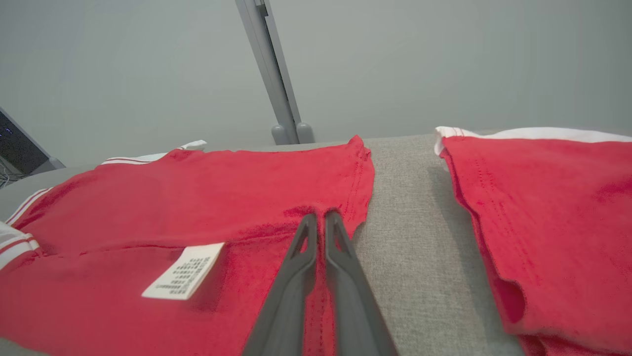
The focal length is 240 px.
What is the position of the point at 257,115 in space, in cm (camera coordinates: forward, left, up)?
(62.7, 14.8, 20.7)

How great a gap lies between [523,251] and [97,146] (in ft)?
3.637

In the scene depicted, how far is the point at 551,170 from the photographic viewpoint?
129 mm

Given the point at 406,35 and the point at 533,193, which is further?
the point at 406,35

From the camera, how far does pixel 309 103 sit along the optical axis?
573 millimetres

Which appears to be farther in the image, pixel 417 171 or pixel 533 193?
pixel 417 171

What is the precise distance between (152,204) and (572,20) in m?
0.664

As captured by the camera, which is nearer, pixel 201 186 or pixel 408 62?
pixel 201 186

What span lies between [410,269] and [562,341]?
0.067 meters

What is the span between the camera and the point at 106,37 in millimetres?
552

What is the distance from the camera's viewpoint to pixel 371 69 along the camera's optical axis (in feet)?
1.622

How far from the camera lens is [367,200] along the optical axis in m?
0.186

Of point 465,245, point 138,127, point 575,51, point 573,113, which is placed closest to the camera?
point 465,245

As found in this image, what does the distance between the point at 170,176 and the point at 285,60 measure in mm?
380

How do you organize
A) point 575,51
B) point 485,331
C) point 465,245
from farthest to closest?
point 575,51 → point 465,245 → point 485,331

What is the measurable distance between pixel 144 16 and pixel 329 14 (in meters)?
0.402

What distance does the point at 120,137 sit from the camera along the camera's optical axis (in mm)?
762

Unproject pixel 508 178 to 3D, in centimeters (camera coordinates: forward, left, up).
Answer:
(13.3, -10.8, 1.0)

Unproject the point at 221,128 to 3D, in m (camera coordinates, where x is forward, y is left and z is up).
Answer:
(0.672, 0.258, 0.187)

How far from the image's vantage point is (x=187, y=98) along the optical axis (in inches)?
24.70

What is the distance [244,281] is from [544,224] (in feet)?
0.489

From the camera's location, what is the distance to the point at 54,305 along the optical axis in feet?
0.498

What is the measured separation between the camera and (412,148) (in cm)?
24.5
